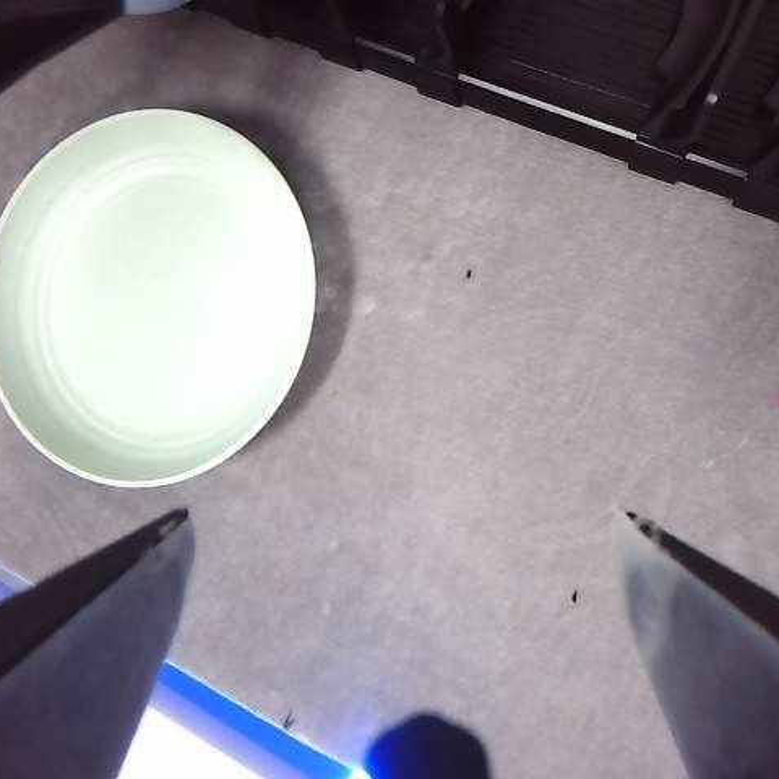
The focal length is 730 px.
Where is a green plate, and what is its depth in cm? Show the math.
Position in the image: (146, 292)
Endpoints: (147, 109), (147, 487)
Span in the image = 487 - 109 = 378 px
Actual span ≈ 20.2 cm
Depth = focal length * actual span / span in the image = 730 * 20.2 / 378 = 39.0 cm
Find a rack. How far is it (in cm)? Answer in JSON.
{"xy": [648, 83], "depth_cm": 34.6}
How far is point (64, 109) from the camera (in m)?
0.437
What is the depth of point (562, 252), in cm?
35.9
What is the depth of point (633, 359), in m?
0.348
